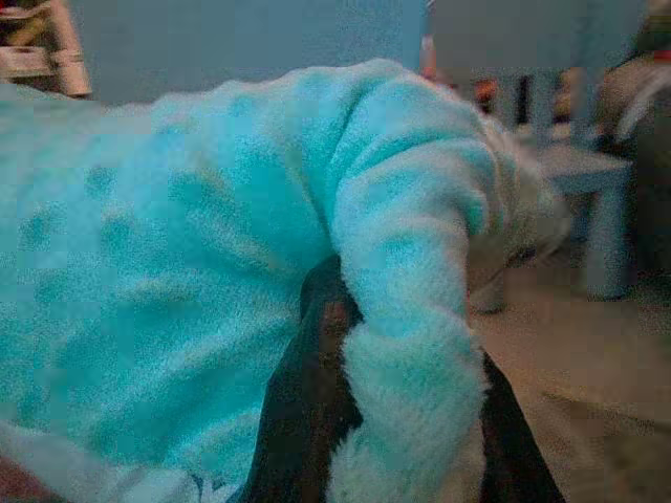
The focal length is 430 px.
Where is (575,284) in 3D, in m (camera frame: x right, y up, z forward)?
(0.563, -0.083, 1.004)

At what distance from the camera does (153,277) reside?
0.09 metres

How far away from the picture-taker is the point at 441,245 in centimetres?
6.3

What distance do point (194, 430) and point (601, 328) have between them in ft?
3.12

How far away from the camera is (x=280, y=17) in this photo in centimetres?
38.9

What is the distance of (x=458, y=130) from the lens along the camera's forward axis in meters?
0.09

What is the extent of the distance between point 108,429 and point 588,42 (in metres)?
1.24

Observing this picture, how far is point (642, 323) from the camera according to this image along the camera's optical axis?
33.67 inches

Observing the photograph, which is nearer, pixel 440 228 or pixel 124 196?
pixel 440 228

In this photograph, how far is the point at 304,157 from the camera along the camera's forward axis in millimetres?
94

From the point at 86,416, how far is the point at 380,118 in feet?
0.32

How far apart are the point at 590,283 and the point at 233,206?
1.02 m

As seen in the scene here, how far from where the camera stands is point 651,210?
0.84m

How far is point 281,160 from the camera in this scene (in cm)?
9.3

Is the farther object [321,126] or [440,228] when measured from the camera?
[321,126]

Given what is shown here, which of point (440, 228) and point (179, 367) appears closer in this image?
point (440, 228)

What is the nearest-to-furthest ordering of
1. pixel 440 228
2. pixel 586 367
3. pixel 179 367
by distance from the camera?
pixel 440 228 → pixel 179 367 → pixel 586 367

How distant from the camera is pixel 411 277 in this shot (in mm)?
61

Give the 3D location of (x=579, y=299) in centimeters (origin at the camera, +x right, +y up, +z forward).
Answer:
(54.1, -11.1, 94.7)

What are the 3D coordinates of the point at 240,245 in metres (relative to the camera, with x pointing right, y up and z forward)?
(-0.022, 0.001, 0.096)

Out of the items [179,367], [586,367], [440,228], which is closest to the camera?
[440,228]

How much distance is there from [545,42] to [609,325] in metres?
0.65
